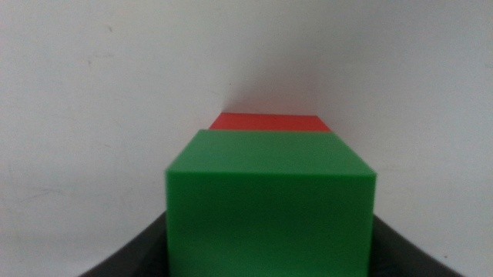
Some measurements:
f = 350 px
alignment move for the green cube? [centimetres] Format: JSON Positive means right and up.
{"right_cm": 0.0, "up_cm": 3.0}
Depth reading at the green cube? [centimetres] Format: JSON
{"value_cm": 8.6}
